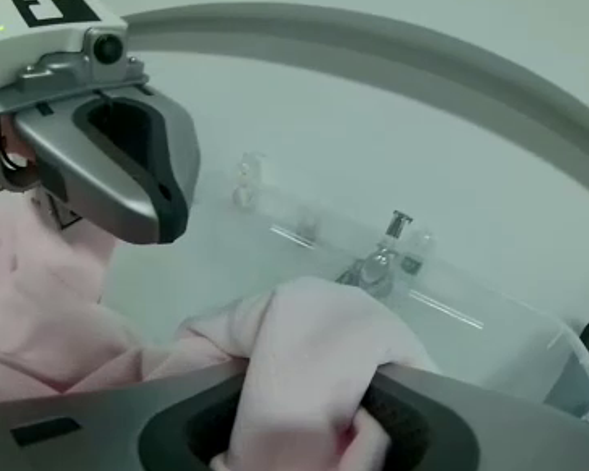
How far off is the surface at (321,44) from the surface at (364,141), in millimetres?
~365 millimetres
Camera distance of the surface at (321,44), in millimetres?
Close to 693 millimetres.
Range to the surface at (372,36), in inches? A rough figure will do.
Around 24 inches.
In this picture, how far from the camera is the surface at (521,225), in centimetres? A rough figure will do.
Somewhere near 58 centimetres.
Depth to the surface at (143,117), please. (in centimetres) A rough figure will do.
The camera is 13 centimetres from the surface at (143,117).
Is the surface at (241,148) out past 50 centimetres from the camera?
yes
